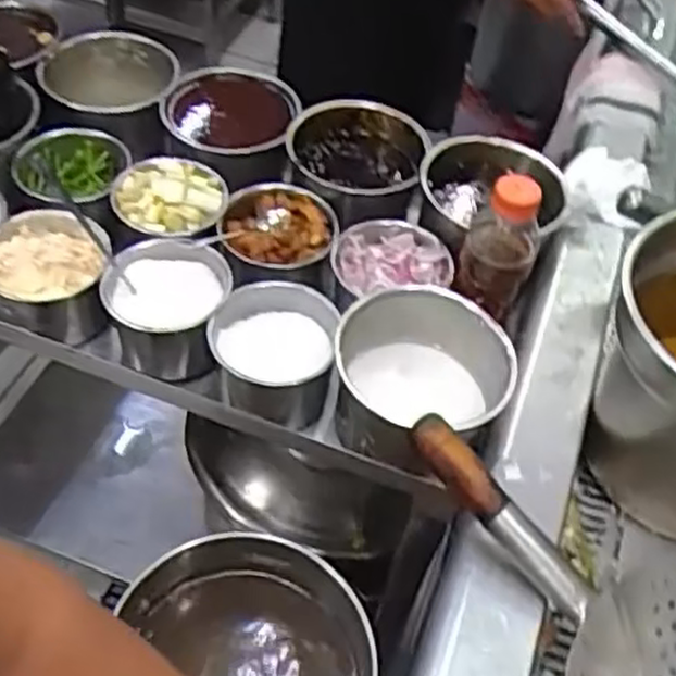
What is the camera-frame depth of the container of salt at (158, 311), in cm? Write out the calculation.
Edge pixels: (167, 239), (168, 382)
Actual span across the view ≈ 14.2 cm
Span in the image = sqrt((168 - 167)^2 + (382 - 239)^2) = 143 px
Focal length ≈ 840 px
Depth = focal length * actual span / span in the image = 840 * 14.2 / 143 = 83.4 cm
